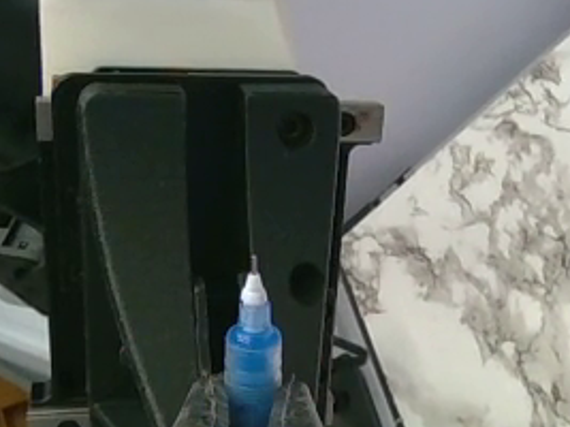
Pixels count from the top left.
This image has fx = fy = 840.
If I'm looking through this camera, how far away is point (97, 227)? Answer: 170mm
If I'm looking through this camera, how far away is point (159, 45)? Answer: 195mm
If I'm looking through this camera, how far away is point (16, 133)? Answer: 252mm
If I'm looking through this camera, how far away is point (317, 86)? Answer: 183mm
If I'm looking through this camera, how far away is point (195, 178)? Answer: 182mm
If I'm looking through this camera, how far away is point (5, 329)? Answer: 493mm
